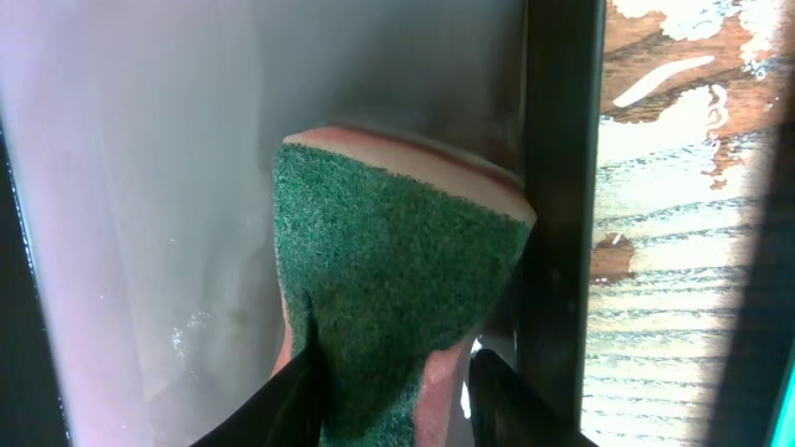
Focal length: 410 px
how far left right up down to get on the sponge
=> 0.2 centimetres to the right, then 3.9 centimetres up
